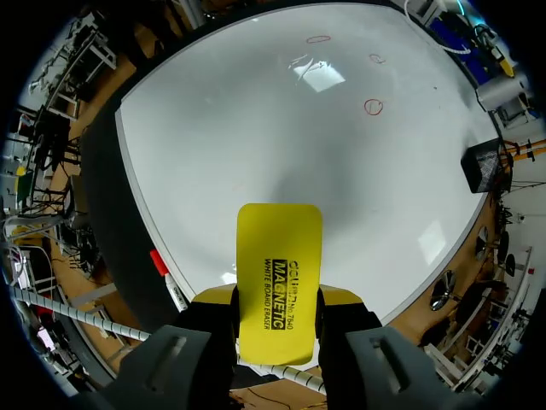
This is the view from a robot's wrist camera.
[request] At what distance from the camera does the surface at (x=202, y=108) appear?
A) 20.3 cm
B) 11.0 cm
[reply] A) 20.3 cm
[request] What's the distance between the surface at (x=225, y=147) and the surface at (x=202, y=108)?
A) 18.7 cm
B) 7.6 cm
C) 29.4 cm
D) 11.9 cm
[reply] B) 7.6 cm
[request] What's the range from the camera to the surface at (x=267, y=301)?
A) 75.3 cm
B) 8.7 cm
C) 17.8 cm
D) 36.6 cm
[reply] B) 8.7 cm
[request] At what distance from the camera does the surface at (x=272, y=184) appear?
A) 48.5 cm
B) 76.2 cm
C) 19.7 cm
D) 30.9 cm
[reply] C) 19.7 cm
